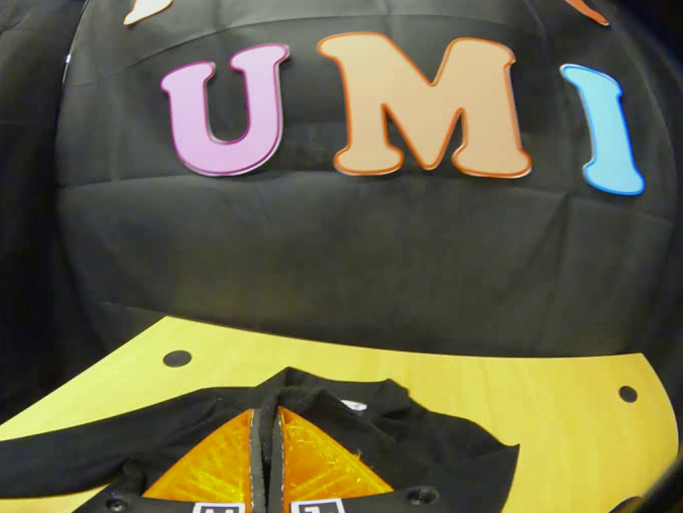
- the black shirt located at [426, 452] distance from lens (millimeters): 332
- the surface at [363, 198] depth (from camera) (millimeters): 599
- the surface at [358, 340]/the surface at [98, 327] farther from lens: surface at [98, 327]
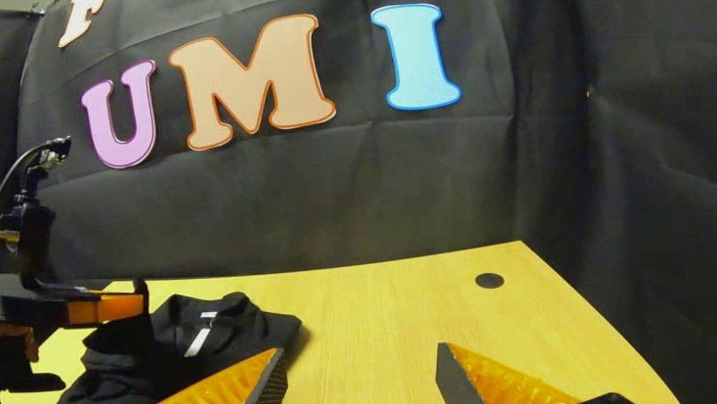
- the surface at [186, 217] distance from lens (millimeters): 738
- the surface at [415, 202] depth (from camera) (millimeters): 718
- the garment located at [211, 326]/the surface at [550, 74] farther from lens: surface at [550, 74]
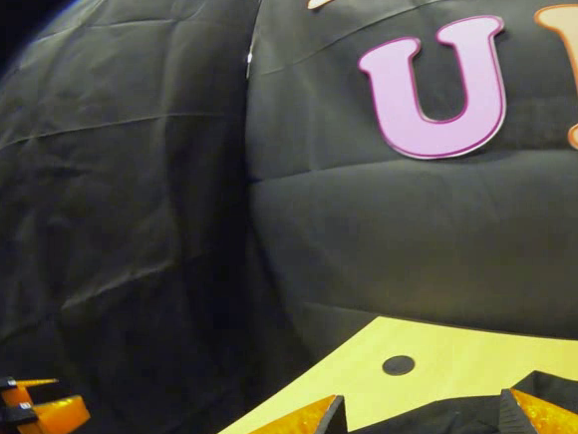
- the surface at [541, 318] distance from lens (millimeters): 429
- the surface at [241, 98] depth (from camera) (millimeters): 1006
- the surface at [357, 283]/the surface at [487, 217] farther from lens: surface at [357, 283]
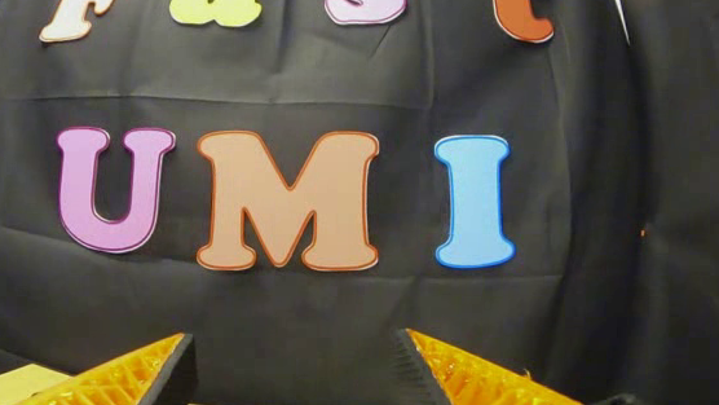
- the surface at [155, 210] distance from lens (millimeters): 800
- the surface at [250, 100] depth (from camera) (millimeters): 848
